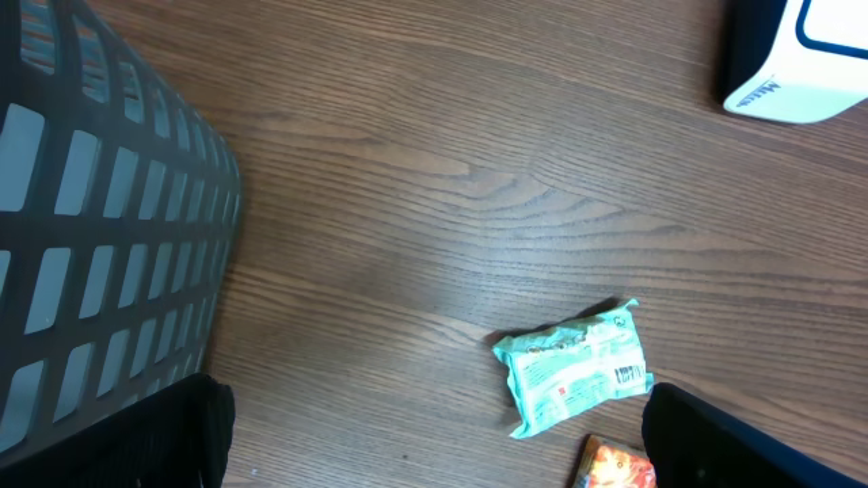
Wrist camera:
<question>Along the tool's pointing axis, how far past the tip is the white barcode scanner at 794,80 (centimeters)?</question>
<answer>26.0 cm ahead.</answer>
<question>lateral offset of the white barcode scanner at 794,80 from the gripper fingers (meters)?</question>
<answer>I'd say 0.255 m right.</answer>
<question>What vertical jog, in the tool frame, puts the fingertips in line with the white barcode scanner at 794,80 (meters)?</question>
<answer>It's 0.041 m up in the gripper's frame.</answer>
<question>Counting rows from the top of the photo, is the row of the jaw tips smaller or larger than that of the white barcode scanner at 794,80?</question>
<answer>The row number is larger for the jaw tips.</answer>
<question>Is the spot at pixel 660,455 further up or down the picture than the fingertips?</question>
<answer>The spot at pixel 660,455 is further down in the picture.</answer>
